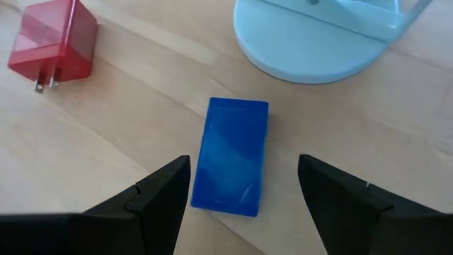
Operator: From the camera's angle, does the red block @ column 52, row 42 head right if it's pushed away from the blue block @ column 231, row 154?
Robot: no
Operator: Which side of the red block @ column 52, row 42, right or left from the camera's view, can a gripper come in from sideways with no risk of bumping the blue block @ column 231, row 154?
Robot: left
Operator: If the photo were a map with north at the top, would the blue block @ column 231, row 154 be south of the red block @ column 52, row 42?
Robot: yes
